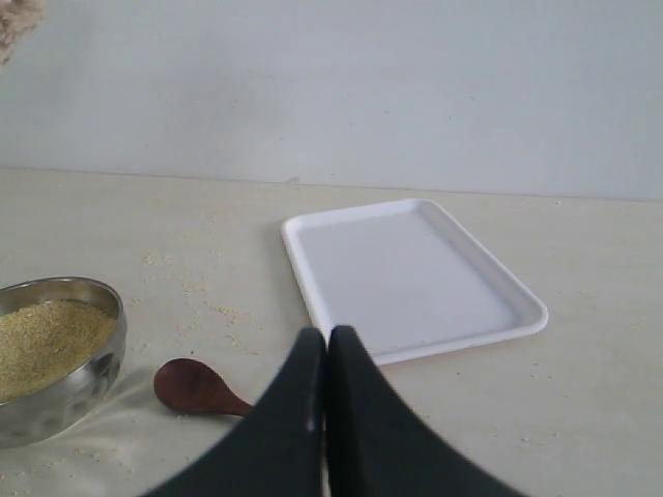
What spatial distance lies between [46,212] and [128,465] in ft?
1.45

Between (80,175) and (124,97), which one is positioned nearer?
(124,97)

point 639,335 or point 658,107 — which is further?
point 658,107

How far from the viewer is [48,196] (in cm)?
71.1

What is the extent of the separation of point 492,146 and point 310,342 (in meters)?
0.59

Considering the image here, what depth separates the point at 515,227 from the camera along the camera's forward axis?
58.9cm

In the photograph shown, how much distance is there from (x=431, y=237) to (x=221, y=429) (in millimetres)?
315

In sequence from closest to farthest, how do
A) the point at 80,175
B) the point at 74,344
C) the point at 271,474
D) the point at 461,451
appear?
the point at 271,474
the point at 461,451
the point at 74,344
the point at 80,175

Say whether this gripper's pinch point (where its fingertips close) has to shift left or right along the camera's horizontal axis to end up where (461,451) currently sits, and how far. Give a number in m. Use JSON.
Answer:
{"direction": "right", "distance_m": 0.086}

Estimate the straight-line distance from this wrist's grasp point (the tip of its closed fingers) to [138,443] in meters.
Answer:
0.28

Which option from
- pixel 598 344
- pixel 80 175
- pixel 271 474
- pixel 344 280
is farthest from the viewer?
pixel 80 175

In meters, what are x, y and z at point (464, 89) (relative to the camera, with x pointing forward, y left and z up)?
(0.610, -0.161, 0.163)

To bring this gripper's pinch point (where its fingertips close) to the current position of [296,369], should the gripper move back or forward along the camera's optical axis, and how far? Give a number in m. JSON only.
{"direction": "back", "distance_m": 0.026}

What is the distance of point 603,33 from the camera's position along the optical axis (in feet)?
1.80

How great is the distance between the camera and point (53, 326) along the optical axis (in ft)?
1.31

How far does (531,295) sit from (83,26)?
628 mm

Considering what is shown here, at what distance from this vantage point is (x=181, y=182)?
0.74 meters

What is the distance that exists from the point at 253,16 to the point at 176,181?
26.2cm

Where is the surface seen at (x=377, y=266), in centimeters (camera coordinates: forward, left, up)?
(52.5, -5.0, -4.1)

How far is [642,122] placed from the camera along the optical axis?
58.9cm

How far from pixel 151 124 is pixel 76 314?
1.265 feet

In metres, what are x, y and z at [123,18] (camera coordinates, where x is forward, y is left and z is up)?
(0.649, 0.259, 0.263)

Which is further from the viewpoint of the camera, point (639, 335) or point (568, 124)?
point (568, 124)

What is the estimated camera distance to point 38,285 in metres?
0.41

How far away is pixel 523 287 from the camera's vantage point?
46.9 cm

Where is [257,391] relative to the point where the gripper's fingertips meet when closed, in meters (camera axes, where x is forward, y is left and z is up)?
(0.263, 0.053, -0.091)

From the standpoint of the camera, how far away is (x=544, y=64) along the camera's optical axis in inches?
22.73
